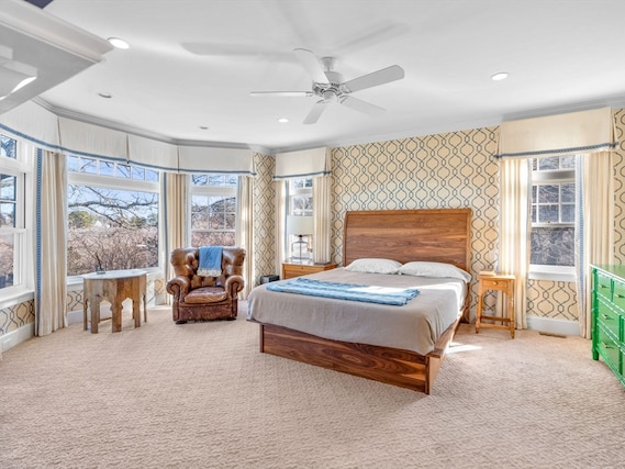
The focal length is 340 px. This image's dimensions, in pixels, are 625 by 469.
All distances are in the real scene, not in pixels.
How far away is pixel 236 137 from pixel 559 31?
439 centimetres

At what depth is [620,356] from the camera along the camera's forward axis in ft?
8.17

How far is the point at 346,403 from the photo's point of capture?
98.6 inches

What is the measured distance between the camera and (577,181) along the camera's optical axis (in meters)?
3.98

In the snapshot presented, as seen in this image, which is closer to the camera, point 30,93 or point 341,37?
point 30,93

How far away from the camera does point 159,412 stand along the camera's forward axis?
2440mm

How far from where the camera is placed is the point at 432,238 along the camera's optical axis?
15.4ft

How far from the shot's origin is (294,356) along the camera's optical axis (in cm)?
330

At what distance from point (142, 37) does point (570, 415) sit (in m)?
4.09

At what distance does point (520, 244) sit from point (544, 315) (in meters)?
0.93

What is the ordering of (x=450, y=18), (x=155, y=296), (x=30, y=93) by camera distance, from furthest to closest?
1. (x=155, y=296)
2. (x=450, y=18)
3. (x=30, y=93)

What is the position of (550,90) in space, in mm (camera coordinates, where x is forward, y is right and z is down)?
(3455, 2491, -1501)

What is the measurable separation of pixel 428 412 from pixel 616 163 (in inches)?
139

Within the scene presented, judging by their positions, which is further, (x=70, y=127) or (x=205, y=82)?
(x=70, y=127)

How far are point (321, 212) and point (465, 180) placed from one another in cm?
227

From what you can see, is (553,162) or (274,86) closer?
(274,86)

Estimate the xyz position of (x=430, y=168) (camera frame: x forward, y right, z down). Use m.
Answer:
(4.83, 1.70, -0.95)

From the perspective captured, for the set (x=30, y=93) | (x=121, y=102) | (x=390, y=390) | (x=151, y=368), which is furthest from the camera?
(x=121, y=102)

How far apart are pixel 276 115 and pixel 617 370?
167 inches

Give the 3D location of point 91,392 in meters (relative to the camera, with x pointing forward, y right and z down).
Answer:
(2.73, -1.73, 1.24)

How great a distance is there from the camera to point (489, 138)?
4386 mm

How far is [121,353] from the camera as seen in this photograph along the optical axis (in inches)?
140

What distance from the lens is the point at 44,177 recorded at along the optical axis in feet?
13.6
